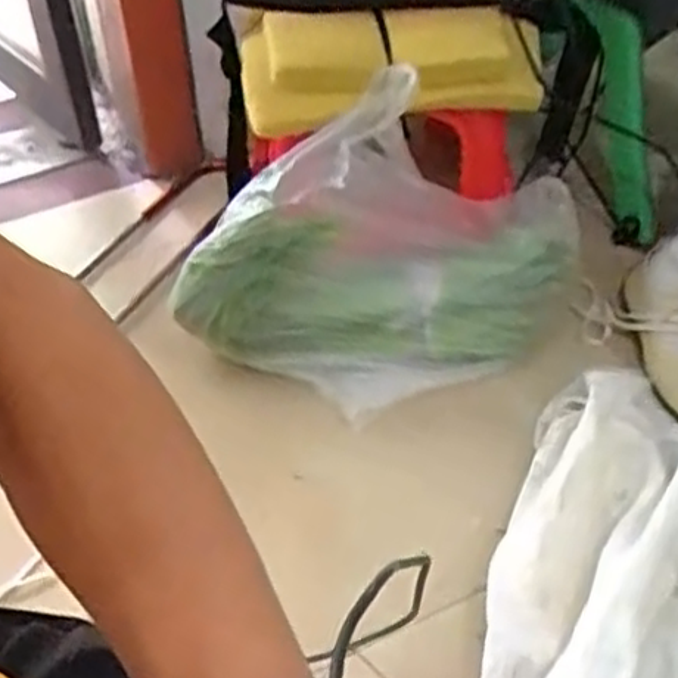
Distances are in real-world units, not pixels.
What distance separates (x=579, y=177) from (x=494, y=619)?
0.689 meters

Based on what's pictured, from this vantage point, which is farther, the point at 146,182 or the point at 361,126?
the point at 146,182

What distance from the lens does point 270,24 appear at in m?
0.982

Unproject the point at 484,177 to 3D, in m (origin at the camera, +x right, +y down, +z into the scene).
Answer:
(0.170, -0.189, 1.088)

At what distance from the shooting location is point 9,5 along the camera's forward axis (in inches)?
49.90

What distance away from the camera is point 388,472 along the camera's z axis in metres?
0.920

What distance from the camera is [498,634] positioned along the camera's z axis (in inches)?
25.21

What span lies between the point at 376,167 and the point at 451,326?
18.1 cm

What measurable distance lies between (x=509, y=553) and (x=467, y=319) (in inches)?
12.92

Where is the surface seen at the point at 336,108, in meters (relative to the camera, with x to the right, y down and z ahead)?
(-0.002, -0.230, 0.927)

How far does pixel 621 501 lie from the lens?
747 mm

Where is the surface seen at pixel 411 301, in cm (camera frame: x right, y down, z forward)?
(7.5, -3.8, 94.4)

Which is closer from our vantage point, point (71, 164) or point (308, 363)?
point (308, 363)

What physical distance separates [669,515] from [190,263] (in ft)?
1.687

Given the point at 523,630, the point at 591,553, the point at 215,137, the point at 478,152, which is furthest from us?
the point at 215,137

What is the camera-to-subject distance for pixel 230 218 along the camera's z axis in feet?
3.054

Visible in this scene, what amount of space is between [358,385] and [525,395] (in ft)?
0.551

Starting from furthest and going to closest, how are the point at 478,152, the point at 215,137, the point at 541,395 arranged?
the point at 215,137 > the point at 478,152 > the point at 541,395

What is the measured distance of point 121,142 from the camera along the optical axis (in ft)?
4.226

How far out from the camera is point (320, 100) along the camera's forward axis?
925mm

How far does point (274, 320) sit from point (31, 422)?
0.676 meters

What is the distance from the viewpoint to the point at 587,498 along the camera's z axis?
728 mm

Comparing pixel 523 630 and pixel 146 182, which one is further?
pixel 146 182
